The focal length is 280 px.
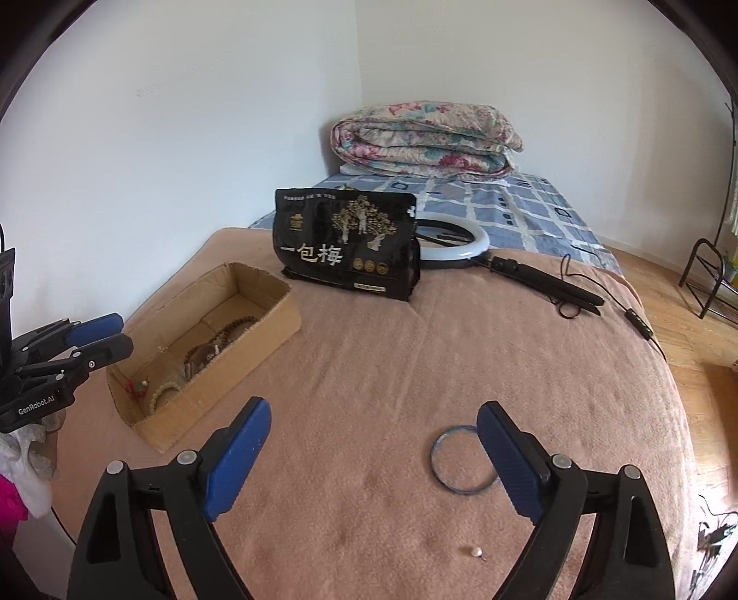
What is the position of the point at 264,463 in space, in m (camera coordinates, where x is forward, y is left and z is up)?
(0.235, 0.102, -0.137)

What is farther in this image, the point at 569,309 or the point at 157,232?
the point at 157,232

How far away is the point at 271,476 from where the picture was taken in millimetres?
225

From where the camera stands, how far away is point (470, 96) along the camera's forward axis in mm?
1043

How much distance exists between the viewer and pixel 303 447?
24.8 cm

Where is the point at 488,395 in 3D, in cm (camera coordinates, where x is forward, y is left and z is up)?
(27.7, -12.5, -8.0)

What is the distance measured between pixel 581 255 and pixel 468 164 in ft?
1.99

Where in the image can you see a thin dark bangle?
(461, 460)

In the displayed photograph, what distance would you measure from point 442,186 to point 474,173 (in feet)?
0.59

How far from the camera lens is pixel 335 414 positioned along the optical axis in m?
0.28

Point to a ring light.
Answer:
(454, 243)

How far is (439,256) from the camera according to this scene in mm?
445

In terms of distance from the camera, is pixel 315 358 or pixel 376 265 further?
pixel 376 265

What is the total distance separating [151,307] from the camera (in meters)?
0.44

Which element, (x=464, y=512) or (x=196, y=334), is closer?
(x=464, y=512)

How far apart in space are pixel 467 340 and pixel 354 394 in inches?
6.09

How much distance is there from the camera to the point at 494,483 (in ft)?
0.68

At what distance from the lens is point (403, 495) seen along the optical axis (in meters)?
0.21

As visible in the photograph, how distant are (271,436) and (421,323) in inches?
9.08
